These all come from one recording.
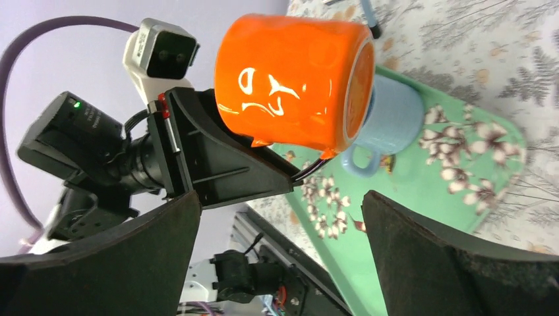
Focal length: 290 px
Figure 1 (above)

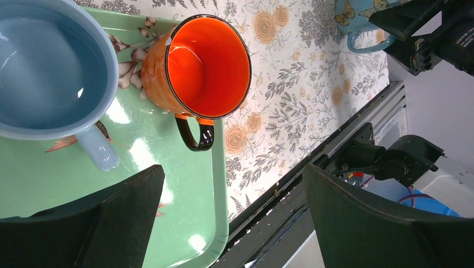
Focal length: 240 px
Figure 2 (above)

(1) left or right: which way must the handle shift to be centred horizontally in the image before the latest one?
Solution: left
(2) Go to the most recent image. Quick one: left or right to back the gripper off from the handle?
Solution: right
